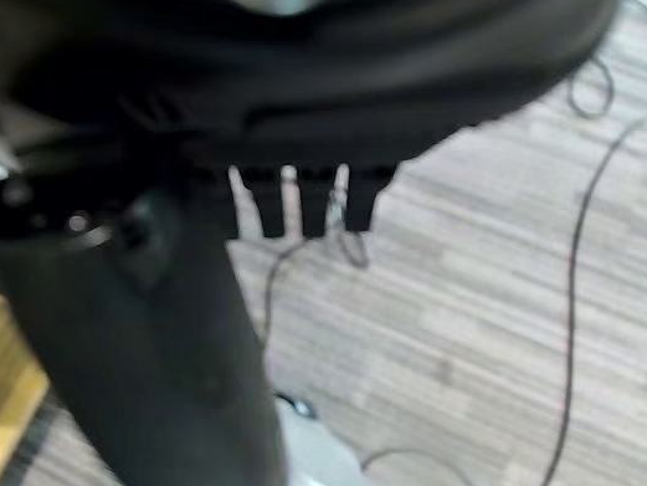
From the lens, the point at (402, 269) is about 56.5 centimeters away.
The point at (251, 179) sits 9.5 centimeters from the camera.
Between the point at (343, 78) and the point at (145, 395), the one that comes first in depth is the point at (343, 78).
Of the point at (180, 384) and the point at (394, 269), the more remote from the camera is the point at (394, 269).
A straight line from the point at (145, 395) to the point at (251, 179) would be 5.5 centimeters long.
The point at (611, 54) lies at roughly 66.7 centimeters from the camera.
